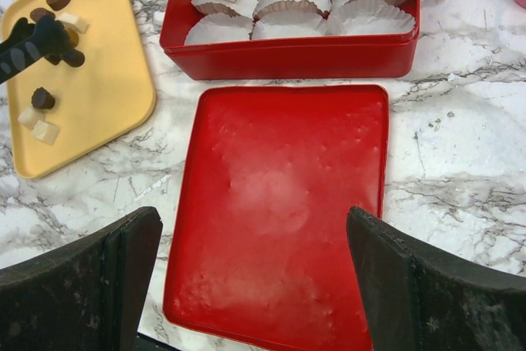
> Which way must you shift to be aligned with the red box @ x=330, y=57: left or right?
Confirmed: right.
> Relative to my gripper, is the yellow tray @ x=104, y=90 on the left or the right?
Left, no doubt.
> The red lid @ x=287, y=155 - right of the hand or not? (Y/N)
Y.
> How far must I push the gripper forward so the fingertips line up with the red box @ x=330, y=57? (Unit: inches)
Approximately 7.7 inches.
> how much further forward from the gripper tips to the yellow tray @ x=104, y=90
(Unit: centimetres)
Still 28.0 centimetres.
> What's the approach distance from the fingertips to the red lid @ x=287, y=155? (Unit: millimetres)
Roughly 149 millimetres.
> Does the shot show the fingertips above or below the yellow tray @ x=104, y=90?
In the shot, the fingertips are below the yellow tray @ x=104, y=90.
